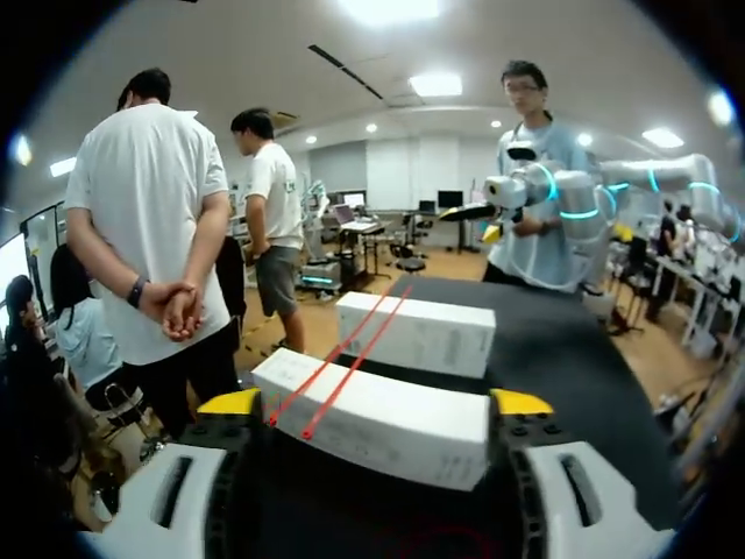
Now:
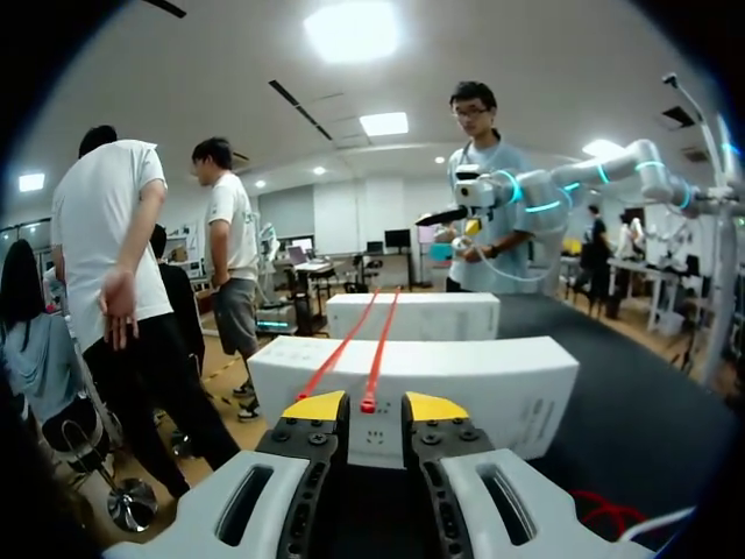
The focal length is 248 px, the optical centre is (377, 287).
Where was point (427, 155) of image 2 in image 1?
[483, 118]
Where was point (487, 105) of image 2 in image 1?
[538, 83]
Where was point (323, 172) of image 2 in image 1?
[374, 130]
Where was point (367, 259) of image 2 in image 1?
[418, 218]
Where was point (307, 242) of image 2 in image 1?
[359, 197]
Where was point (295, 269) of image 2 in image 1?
[341, 228]
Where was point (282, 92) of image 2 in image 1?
[324, 55]
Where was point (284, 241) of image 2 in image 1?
[336, 195]
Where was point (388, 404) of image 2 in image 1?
[339, 424]
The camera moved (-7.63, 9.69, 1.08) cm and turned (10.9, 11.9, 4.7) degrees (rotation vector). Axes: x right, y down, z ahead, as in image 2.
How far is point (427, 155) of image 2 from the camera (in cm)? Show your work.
In image 1: (483, 118)
Lens distortion: too large to triangulate
Depth by eye ≈ 380.4 cm
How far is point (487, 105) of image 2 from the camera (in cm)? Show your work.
In image 1: (538, 83)
Lens distortion: too large to triangulate
Depth by eye ≈ 69.3 cm
